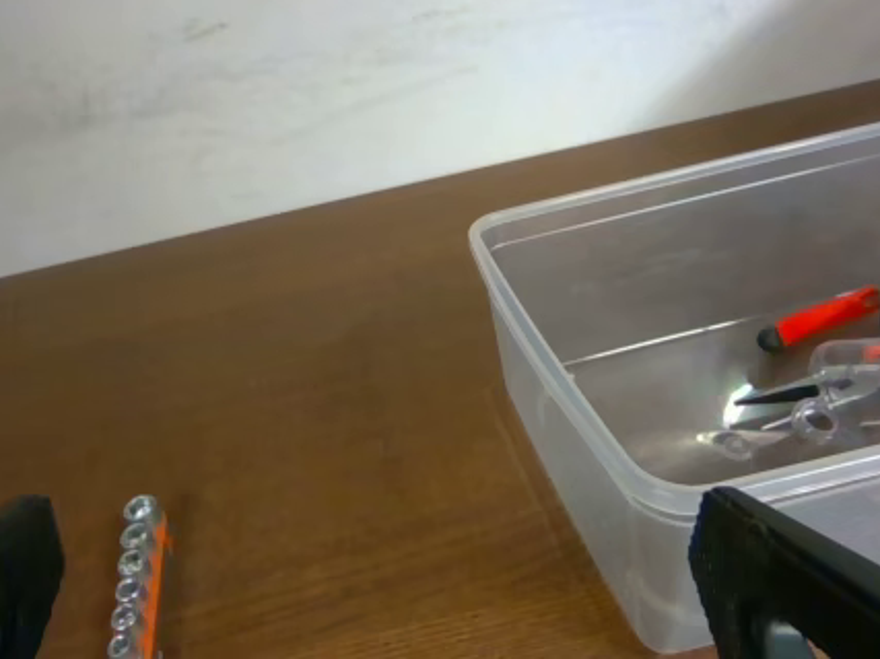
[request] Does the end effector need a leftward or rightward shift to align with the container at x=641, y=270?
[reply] right
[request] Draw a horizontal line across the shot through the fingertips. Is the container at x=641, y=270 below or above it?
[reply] above
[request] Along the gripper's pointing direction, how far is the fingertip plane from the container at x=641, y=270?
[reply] 25.0 cm
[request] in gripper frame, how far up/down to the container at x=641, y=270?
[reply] down by 7.4 cm
